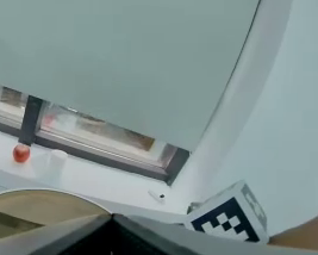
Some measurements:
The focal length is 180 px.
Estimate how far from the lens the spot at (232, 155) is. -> 0.929 m
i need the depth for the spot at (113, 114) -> 0.859 m
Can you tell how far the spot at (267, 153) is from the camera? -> 1.021 m
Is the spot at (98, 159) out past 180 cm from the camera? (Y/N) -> N
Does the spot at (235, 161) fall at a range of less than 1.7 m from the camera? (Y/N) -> Y
